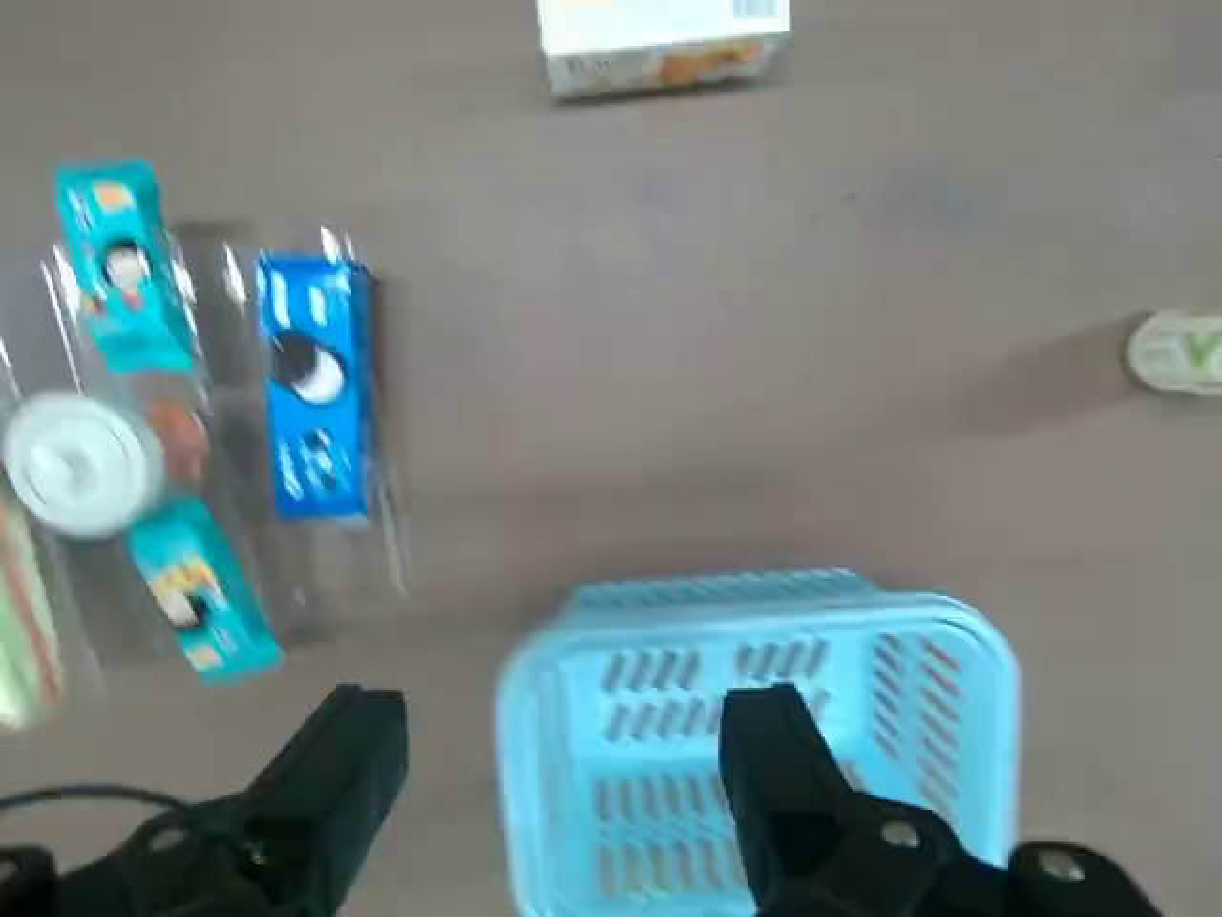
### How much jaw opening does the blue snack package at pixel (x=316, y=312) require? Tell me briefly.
The blue snack package at pixel (x=316, y=312): about 7 cm.

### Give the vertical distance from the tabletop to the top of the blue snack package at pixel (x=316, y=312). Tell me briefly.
It reaches 8 cm.

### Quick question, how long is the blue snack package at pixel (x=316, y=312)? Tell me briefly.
I make the blue snack package at pixel (x=316, y=312) about 18 cm.

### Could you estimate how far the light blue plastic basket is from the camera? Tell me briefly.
64 cm, roughly.

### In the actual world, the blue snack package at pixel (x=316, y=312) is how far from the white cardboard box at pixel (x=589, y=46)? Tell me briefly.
Around 25 cm.

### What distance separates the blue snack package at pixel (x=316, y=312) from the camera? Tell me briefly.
Depth: 49 cm.

